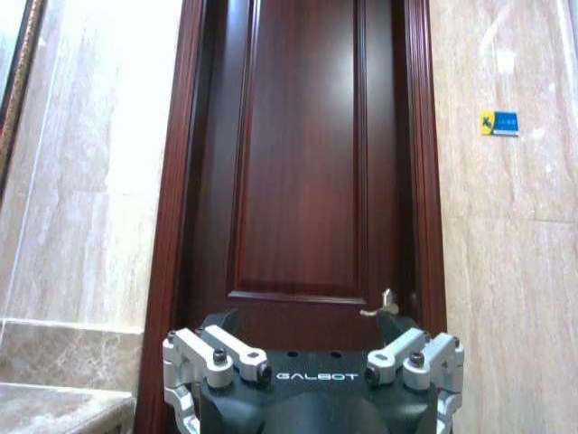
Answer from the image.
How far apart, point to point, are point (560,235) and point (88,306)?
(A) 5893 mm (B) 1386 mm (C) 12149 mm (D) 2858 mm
(B) 1386 mm
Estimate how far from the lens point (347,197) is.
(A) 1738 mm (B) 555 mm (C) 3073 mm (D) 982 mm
(D) 982 mm
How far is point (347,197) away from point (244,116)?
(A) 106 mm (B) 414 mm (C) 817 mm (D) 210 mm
(B) 414 mm
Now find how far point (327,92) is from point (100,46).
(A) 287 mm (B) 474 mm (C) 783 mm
(C) 783 mm
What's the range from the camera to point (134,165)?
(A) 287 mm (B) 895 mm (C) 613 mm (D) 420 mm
(B) 895 mm
